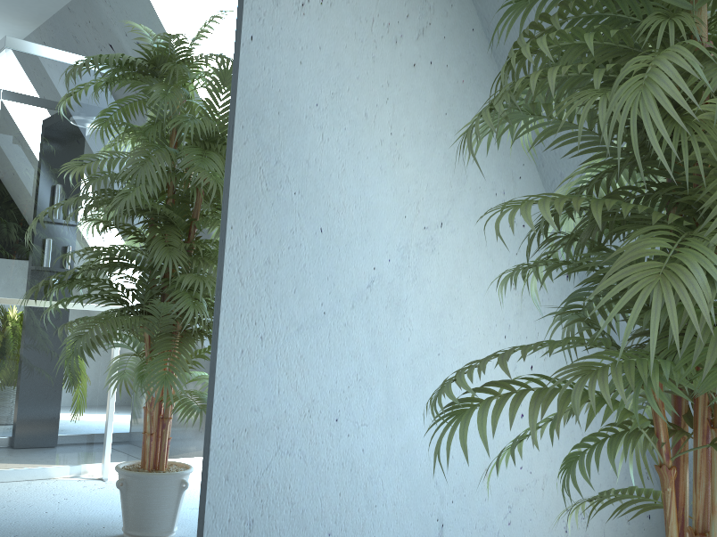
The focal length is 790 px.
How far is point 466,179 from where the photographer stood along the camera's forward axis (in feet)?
8.24

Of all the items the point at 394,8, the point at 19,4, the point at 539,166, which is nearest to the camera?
the point at 19,4

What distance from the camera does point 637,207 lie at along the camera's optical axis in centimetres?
124

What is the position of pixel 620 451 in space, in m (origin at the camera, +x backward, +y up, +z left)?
(-3.01, -0.70, -1.00)

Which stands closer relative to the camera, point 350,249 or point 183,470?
point 183,470

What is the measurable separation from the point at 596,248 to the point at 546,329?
129 centimetres

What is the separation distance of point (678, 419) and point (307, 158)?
116cm

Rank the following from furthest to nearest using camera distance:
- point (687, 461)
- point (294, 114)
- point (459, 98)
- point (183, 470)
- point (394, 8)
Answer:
point (459, 98) > point (394, 8) > point (294, 114) > point (183, 470) > point (687, 461)

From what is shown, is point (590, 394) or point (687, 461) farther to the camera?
point (687, 461)

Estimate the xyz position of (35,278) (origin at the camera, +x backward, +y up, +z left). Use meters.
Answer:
(-1.69, -0.02, 0.69)

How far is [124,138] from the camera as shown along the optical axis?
1.82 m

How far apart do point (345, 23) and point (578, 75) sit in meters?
1.10

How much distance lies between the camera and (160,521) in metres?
1.85

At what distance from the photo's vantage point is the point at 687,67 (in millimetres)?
984

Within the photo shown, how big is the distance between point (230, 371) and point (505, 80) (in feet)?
3.47

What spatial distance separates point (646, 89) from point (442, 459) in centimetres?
165

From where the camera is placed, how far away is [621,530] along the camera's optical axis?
3.01 metres

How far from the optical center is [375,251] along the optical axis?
2265 millimetres

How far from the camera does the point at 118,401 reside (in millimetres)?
1797

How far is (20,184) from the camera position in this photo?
167 centimetres

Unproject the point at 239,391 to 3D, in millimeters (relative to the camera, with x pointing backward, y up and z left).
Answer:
(-1976, -306, 296)

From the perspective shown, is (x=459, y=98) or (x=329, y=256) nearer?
(x=329, y=256)

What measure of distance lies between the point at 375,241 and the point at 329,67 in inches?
19.8
